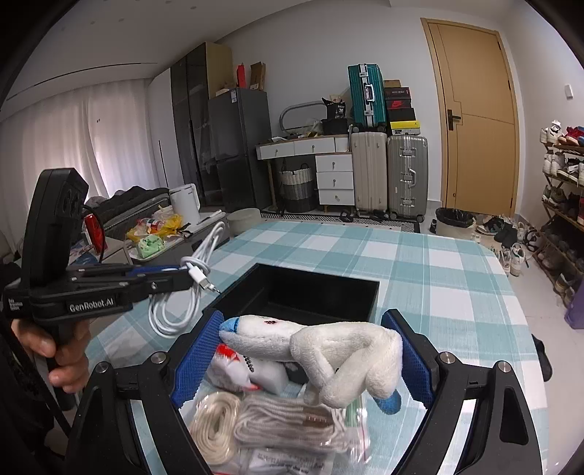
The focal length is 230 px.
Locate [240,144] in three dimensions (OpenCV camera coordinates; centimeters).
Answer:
(-66.9, -115.4, 211.7)

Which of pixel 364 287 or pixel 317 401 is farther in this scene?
pixel 364 287

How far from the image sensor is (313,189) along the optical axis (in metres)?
2.192

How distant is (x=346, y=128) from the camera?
1.733 m

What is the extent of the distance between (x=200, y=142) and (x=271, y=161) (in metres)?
1.036

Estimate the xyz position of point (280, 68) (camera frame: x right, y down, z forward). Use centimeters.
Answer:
(-26.9, -213.5, 192.3)

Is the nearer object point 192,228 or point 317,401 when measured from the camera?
point 317,401

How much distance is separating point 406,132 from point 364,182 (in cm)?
59.5

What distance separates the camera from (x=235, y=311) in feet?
0.919

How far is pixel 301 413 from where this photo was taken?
15.5 cm

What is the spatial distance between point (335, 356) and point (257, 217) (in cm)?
179.6

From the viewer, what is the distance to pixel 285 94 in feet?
6.817

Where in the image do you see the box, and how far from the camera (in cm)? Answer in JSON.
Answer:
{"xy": [314, 292], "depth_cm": 30.0}

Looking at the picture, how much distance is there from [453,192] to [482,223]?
493mm

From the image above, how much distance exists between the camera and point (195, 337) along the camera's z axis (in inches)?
3.29

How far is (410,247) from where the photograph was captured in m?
0.471

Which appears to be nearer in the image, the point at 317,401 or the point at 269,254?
the point at 317,401

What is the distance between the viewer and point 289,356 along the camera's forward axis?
9.7 cm
